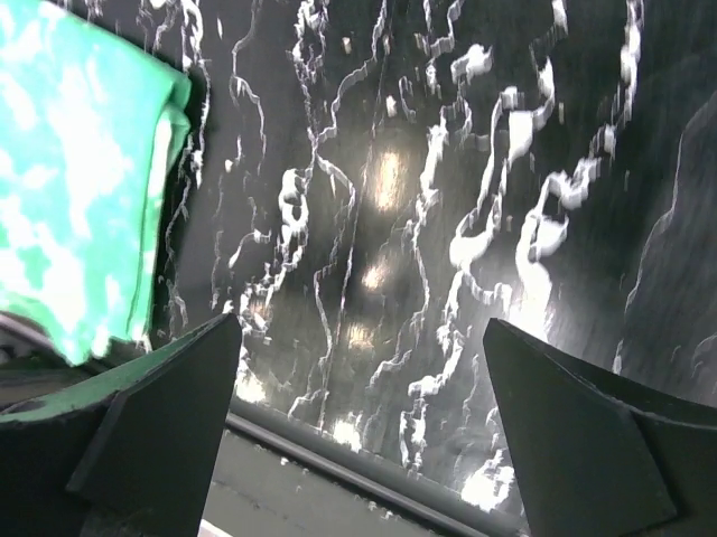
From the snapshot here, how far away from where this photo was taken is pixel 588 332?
0.256 m

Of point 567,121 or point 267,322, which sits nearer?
point 567,121

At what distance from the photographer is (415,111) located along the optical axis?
0.882ft

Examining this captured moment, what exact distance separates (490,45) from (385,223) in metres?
0.120

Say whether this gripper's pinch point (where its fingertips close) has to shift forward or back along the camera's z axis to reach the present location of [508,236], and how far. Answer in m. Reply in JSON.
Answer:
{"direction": "forward", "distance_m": 0.114}

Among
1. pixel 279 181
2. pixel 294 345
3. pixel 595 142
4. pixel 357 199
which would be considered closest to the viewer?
pixel 595 142

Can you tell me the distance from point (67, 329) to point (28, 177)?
0.489 feet

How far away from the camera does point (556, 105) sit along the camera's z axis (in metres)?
0.237

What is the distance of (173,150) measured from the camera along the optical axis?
0.341 metres

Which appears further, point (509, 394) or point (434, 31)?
point (434, 31)

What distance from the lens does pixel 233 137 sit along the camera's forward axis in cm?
32.8

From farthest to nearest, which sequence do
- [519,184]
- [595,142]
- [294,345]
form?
[294,345] > [519,184] > [595,142]

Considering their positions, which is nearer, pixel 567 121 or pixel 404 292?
pixel 567 121

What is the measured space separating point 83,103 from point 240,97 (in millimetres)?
139

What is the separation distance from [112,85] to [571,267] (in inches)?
13.82

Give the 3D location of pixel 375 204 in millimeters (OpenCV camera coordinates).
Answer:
(9, -46, 293)

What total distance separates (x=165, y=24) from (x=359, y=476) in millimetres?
385

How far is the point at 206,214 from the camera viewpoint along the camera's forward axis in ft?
1.164

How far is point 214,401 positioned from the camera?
128 millimetres

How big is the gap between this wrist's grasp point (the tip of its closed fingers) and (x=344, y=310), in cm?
17.4

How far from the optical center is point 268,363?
36.5cm

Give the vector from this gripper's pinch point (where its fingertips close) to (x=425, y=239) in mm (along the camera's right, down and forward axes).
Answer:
(42, -41, 136)

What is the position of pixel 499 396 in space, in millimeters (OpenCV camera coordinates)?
(42, 39, 136)

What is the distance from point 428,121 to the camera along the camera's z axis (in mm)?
267

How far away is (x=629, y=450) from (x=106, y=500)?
3.46 inches

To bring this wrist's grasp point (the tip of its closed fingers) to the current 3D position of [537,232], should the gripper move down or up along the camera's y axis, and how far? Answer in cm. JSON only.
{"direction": "up", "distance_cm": 4.3}

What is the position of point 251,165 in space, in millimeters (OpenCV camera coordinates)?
(-83, -81, 327)
